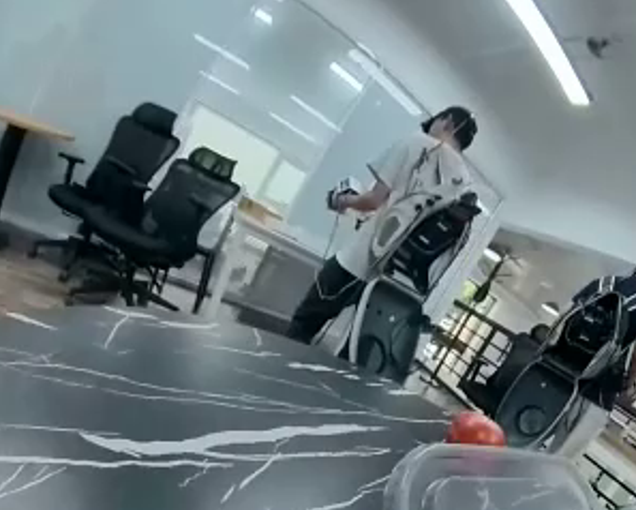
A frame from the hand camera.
Q1. Please give distance of the surface at (519, 114) from the surface at (318, 106). (Unit: metres)
A1. 2.31

Q2. Please give distance of the surface at (500, 206) from the surface at (352, 133). (Unit: metres)
A2. 2.05

Q3. Please give distance of the surface at (343, 412) from the surface at (619, 153). (Unit: metres)
A3. 4.24

Q4. Which sits closer to the camera, the surface at (619, 153) or the surface at (343, 412), in this frame?
A4. surface at (343, 412)

Q5. Distance of the surface at (500, 206) from the lens (metres)?
A5. 3.76

Q6. the surface at (519, 114) vs the surface at (626, 217), which is further away
A6. surface at (519, 114)

